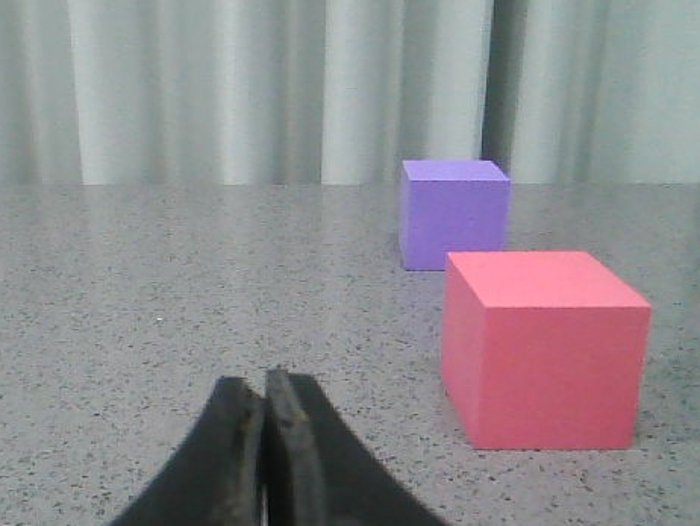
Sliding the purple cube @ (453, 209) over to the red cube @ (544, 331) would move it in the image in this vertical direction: down.
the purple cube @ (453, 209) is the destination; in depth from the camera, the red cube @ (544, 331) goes farther
